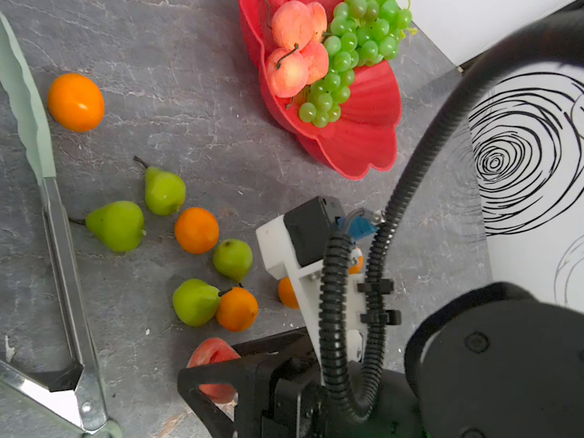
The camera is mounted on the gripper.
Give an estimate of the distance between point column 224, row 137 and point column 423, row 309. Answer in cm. Best guess: 36.4 centimeters.
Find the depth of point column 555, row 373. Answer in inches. 4.2 inches or so.
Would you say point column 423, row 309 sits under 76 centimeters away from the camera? yep
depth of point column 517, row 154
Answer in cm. It's about 82.8 centimeters away.
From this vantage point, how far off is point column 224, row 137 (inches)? 13.1 inches from the camera.
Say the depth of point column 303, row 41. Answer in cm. Around 38.2 centimeters.
